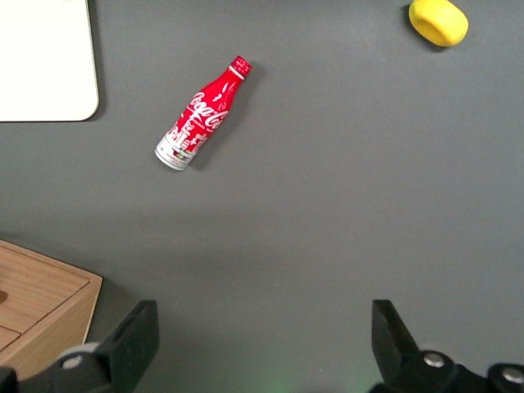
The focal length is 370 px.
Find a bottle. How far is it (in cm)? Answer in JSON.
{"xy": [207, 111], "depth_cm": 50.8}
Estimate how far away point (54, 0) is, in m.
0.535
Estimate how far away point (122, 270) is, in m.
0.622
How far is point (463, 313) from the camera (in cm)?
61.7
